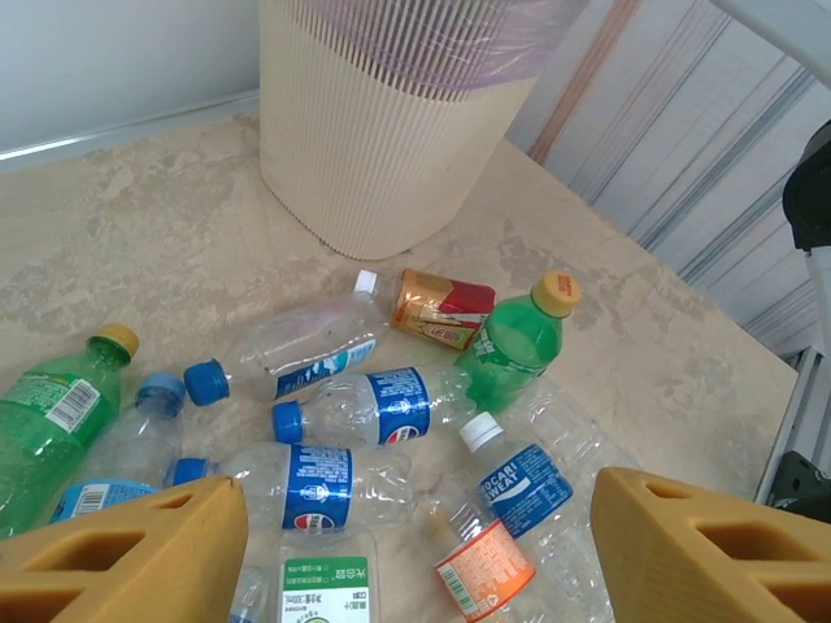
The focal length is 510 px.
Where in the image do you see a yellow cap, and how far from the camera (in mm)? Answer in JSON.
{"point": [557, 293], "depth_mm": 347}

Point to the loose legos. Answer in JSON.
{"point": null}

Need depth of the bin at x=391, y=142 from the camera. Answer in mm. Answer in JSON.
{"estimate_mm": 409}

